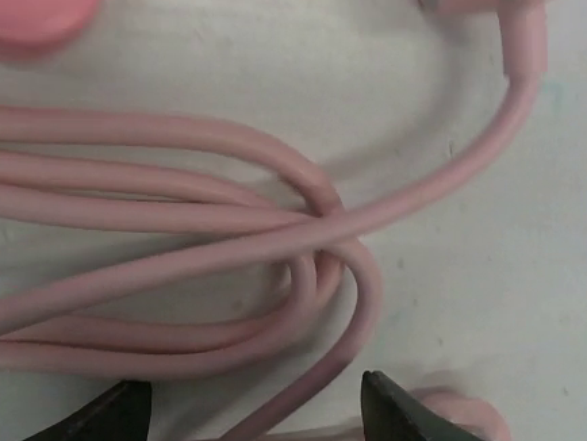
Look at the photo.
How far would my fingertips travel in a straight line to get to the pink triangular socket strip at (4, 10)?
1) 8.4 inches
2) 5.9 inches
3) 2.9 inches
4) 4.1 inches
4)
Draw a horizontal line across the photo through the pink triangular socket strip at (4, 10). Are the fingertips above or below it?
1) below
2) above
1)
